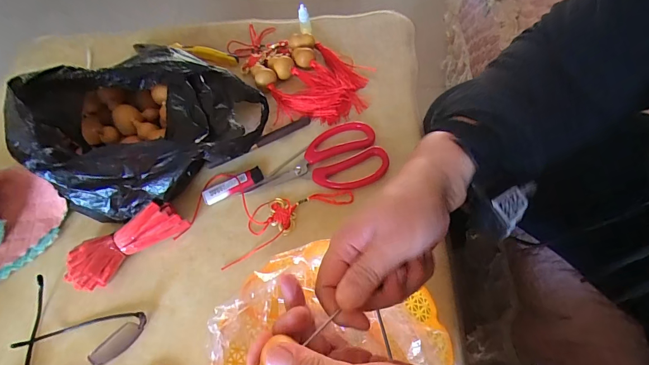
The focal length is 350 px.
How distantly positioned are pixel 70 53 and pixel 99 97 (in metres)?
0.23

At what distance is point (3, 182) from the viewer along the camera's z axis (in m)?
0.44

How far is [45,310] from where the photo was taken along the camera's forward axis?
0.41 meters

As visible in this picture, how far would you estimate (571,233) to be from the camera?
38.7cm

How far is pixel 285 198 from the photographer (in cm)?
44.7

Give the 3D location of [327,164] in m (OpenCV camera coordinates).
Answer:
(0.004, -0.024, 0.464)

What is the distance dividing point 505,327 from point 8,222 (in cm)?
73.3

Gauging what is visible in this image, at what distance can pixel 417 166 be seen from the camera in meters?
0.28

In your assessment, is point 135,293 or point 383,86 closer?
point 135,293

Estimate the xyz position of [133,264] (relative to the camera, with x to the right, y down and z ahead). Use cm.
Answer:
(-23.1, 9.9, 42.5)

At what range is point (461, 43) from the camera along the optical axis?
0.94m

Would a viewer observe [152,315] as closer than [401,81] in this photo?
Yes

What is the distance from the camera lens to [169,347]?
14.62 inches

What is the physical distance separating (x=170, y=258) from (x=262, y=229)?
0.383ft

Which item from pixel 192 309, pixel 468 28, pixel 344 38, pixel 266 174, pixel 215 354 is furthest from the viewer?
pixel 468 28

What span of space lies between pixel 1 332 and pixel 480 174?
1.758ft

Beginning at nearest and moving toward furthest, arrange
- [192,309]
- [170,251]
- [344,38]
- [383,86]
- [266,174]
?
[192,309]
[170,251]
[266,174]
[383,86]
[344,38]

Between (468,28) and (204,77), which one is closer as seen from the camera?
(204,77)

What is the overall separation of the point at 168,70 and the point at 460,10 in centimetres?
80.2

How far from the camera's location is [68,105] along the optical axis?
1.424 feet

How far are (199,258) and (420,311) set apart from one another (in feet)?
0.85

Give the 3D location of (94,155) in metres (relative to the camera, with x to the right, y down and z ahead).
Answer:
(-0.253, -0.029, 0.387)

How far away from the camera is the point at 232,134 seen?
466 millimetres
